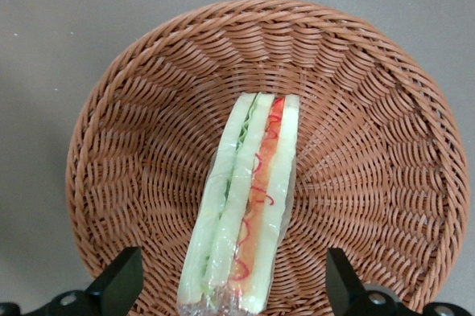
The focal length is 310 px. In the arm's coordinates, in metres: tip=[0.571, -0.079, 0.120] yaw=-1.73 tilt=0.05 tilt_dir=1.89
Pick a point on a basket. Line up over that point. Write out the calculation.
Basket: at (382, 186)
Going straight down, the gripper lands at: (237, 248)
Error right in the image: about 0.112 m
Error up in the image: about 0.004 m
Image right, in the arm's axes = (cos(yaw), sin(yaw)) = (cos(-1.73), sin(-1.73)) = (-0.159, -0.987)
Image up, in the arm's axes = (-sin(yaw), cos(yaw)) = (0.987, -0.159)
Move = error right * image right + error up * image up = 0.112 * (-0.159, -0.987) + 0.004 * (0.987, -0.159) = (-0.014, -0.111) m
Target = tip + move = (0.571, -0.079) + (-0.014, -0.111) = (0.557, -0.190) m
Distance to move = sqrt((-0.014)^2 + (-0.111)^2) = 0.112 m
Lined up to begin with (within 0.02 m)? 0.112 >= 0.02, so no
